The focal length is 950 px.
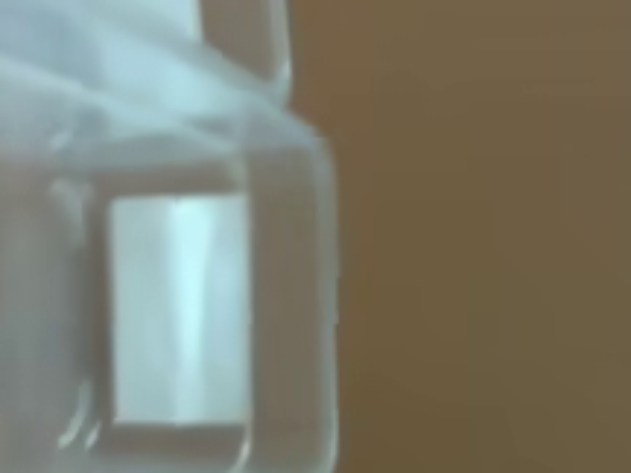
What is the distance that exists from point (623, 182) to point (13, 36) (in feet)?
1.093

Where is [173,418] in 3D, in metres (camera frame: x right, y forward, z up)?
(-0.059, 0.384, -0.075)

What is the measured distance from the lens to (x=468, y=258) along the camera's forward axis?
1.795 ft

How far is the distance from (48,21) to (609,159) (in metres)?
0.309

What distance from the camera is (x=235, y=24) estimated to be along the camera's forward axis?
1.168 feet

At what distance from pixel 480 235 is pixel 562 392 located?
0.099 metres

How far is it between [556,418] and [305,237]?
22.8 centimetres

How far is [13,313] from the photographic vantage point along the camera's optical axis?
1.095 feet

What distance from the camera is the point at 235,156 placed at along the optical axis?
370 millimetres

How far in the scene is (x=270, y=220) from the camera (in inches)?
15.22

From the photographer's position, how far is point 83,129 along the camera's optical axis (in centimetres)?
38.1

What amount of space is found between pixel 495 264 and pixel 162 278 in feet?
0.730

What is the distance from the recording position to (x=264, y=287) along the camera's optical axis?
0.385 m

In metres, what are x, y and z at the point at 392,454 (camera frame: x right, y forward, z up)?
(0.045, 0.560, -0.129)

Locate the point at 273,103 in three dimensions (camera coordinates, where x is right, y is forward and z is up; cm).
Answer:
(-1.6, 34.0, 4.7)

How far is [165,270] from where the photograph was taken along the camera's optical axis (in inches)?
15.52

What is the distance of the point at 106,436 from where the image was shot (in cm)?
38.7
